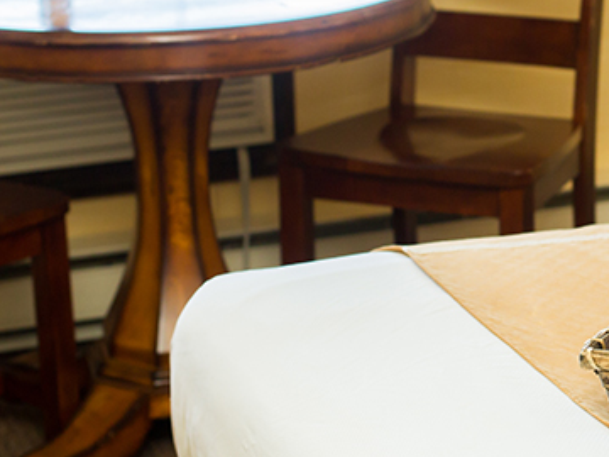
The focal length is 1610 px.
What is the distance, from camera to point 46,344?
292 centimetres

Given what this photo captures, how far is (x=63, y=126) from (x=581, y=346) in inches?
73.6

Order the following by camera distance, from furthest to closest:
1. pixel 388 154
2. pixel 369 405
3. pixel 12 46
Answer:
pixel 388 154
pixel 12 46
pixel 369 405

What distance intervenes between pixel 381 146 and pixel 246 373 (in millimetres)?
1339

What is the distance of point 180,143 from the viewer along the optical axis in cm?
280

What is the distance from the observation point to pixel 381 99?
11.5 feet

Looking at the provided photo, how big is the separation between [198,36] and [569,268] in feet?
2.64

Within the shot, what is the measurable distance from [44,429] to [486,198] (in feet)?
3.03

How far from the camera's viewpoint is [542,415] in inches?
58.4

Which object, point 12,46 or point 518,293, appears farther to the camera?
point 12,46

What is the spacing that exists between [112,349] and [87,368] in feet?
1.45

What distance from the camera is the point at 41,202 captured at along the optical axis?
2846mm

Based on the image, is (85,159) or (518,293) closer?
(518,293)

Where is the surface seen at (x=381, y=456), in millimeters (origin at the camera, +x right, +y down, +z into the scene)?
(70, 205, 1463)

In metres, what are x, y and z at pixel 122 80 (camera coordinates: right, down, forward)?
(-0.27, -0.22, 2.45)

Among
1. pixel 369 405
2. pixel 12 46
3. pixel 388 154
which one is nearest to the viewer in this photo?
pixel 369 405

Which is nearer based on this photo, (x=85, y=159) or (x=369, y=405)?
(x=369, y=405)

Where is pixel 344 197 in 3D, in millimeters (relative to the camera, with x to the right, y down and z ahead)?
(73, -58, 2976)

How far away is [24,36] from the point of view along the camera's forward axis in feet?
8.02

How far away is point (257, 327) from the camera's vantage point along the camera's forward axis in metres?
1.79

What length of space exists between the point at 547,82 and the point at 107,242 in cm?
102

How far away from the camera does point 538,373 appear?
1.58 metres

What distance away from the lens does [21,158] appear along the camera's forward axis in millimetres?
3321
